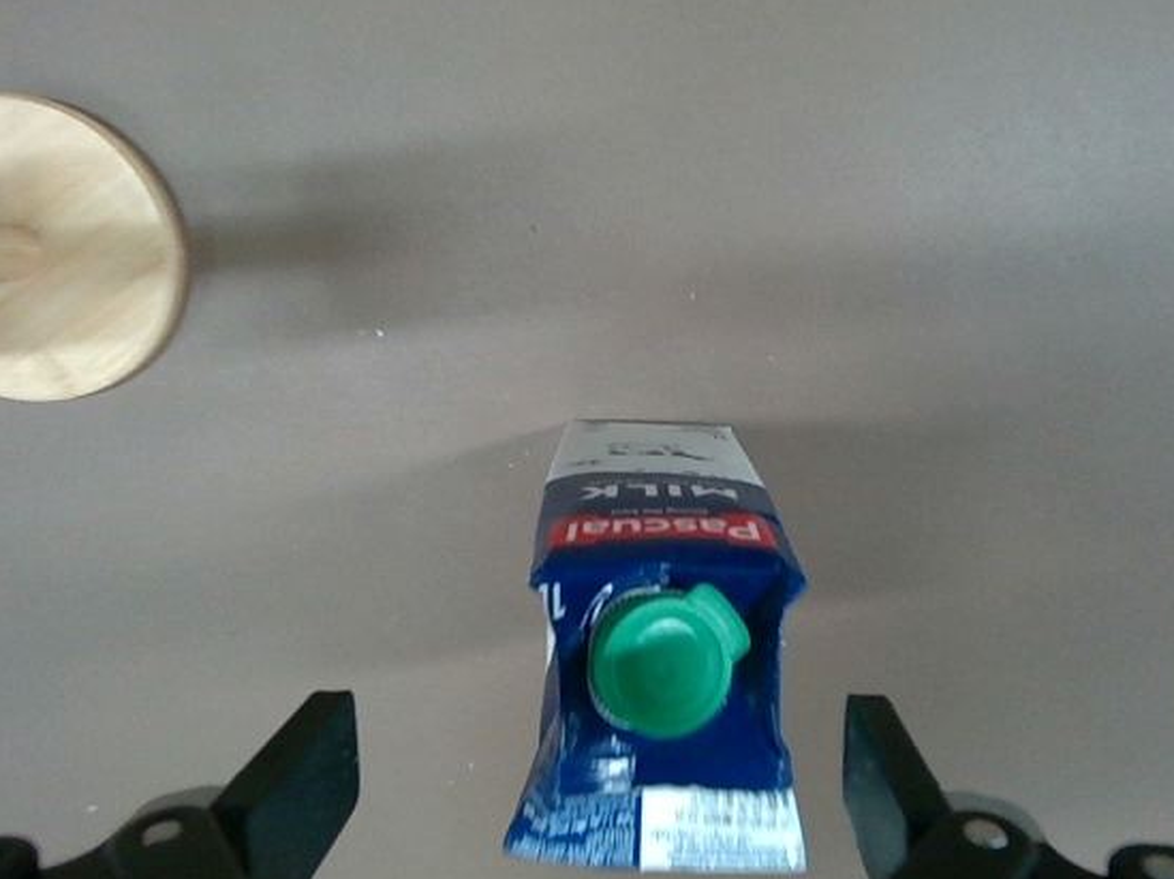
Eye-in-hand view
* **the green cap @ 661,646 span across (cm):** 3.4
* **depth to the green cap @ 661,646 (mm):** 173
